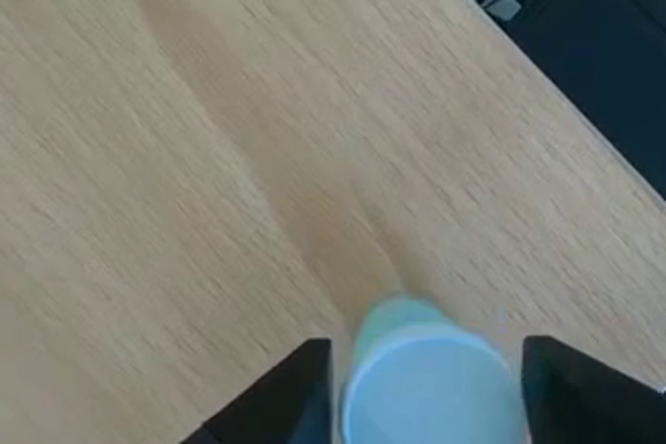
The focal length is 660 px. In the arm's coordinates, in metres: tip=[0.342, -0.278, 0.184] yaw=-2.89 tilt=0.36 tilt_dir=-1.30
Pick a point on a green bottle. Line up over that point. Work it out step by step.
Green bottle: at (423, 422)
Where the gripper would land: (427, 364)
Offset right in the picture ≈ -0.001 m
Offset up in the picture ≈ -0.008 m
Picture right, in the arm's axes = (cos(yaw), sin(yaw)) = (cos(-2.89), sin(-2.89)) = (-0.969, -0.249)
Picture up, in the arm's axes = (-sin(yaw), cos(yaw)) = (0.249, -0.969)
Move = offset right × picture right + offset up × picture up = -0.001 × (-0.969, -0.249) + (-0.008) × (0.249, -0.969) = (-0.001, 0.008) m
Goal = tip + move = (0.342, -0.278) + (-0.001, 0.008) = (0.341, -0.270) m
Distance to move = √((-0.001)² + 0.008²) = 0.008 m
Lined up before moving (within 0.02 m)? 0.008 < 0.02, so yes
